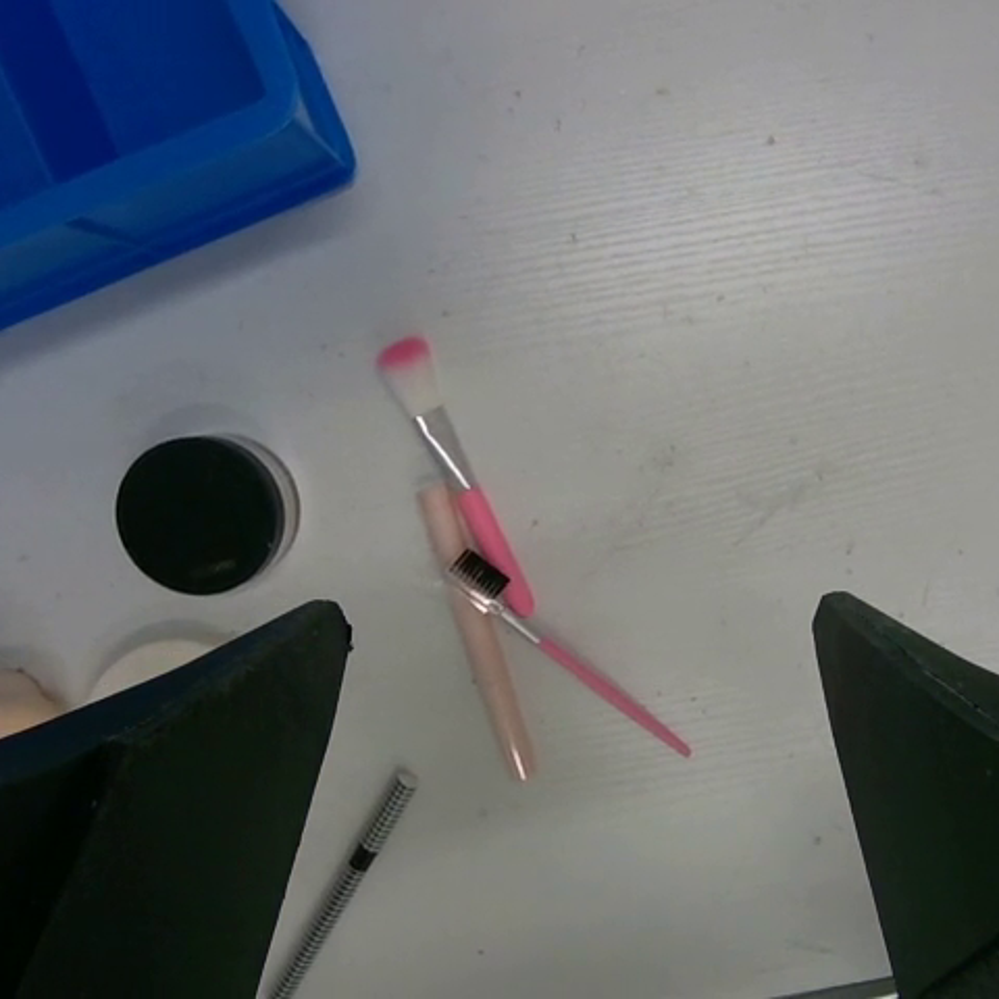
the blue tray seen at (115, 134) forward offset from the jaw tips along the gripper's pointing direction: 23.0 cm
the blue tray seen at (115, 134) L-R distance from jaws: left: 18.3 cm
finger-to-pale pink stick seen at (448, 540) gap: 19.8 cm
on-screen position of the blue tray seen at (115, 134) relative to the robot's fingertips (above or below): above
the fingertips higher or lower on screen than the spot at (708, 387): lower
